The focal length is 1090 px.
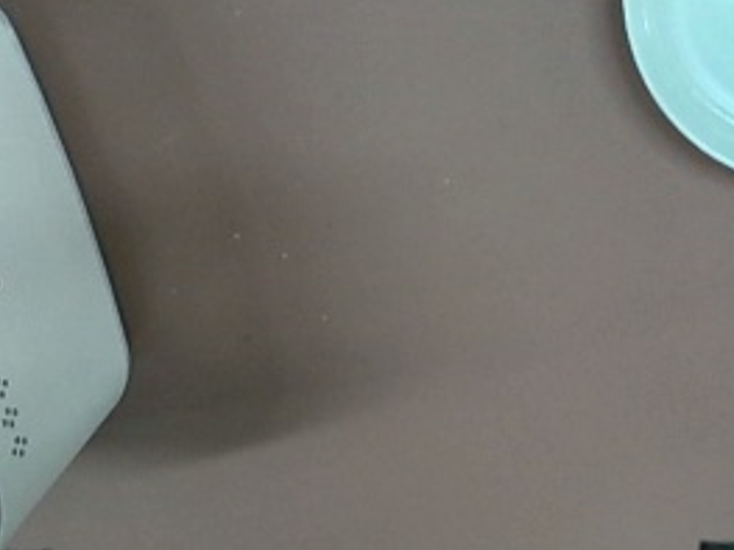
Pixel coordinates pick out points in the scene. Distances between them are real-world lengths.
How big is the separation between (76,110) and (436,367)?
232 mm

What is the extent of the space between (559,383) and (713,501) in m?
0.109

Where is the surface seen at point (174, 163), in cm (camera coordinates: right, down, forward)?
(-9.9, -5.9, 57.0)

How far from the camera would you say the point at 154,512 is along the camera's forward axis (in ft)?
2.083

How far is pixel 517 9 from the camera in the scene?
0.524 m

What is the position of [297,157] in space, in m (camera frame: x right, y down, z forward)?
(-0.035, -0.061, 0.561)

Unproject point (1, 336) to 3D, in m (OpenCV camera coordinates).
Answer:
(-0.149, 0.024, 0.462)

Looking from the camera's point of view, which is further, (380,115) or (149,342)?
(149,342)

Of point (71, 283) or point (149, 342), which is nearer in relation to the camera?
point (71, 283)

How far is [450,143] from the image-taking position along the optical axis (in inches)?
21.63

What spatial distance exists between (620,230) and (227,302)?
0.212m

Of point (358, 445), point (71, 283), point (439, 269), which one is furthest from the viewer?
point (358, 445)

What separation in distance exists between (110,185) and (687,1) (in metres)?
0.310

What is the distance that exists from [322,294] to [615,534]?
0.690ft

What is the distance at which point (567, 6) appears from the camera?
20.51 inches

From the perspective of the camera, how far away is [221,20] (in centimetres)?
54.4

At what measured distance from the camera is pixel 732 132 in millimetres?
518

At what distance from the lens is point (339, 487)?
2.024ft

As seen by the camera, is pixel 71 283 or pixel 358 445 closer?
pixel 71 283

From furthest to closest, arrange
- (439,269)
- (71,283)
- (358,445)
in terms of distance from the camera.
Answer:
(358,445) > (439,269) > (71,283)

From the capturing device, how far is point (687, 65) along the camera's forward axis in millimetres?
512

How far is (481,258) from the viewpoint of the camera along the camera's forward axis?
566mm

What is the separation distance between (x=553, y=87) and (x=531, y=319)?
12.4 cm
